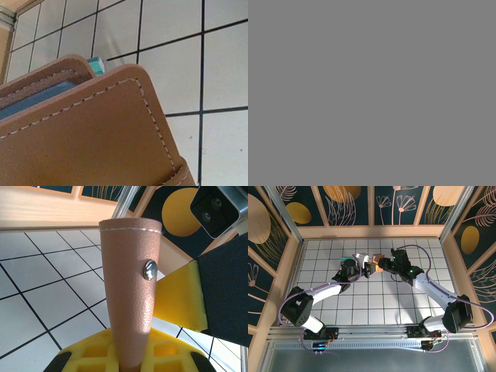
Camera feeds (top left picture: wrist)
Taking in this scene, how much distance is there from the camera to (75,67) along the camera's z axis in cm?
8.1

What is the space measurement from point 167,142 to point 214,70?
26.9 cm

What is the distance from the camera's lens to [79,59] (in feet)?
0.26

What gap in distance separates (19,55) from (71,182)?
0.64 meters

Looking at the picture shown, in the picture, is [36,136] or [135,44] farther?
[135,44]

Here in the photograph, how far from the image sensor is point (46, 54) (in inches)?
23.15

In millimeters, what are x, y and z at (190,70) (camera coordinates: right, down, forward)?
(81, -26, 351)

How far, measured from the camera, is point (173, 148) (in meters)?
0.08

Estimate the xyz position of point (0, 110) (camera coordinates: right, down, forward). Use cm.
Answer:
(-3.7, 0.5, 8.4)

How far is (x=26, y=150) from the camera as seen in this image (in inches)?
2.89

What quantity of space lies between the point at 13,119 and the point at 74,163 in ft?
0.07

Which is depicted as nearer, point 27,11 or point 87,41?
point 87,41

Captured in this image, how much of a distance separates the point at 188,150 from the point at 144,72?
10.61 inches

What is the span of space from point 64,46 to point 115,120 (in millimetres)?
500

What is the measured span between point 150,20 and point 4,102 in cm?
36.0

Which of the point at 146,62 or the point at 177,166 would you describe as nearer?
the point at 177,166

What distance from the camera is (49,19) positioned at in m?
0.62

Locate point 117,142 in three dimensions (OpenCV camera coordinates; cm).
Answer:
(-0.2, 1.3, 7.7)

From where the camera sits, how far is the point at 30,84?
8.3 centimetres

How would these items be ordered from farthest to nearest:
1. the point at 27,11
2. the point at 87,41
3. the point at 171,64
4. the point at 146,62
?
the point at 27,11, the point at 87,41, the point at 146,62, the point at 171,64

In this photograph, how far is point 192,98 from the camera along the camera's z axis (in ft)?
1.11

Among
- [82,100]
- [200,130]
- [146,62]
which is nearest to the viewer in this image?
[82,100]

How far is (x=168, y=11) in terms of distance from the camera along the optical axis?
0.40 m
